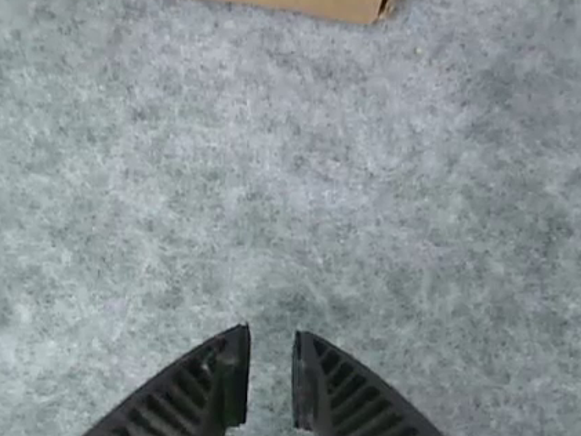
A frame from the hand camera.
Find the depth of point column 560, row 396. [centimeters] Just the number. 14.0
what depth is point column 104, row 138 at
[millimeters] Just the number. 153
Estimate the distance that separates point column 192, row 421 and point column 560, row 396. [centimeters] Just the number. 8.8
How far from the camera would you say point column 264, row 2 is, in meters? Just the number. 0.156
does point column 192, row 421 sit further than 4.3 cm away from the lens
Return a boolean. true
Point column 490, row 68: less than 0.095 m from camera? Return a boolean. false
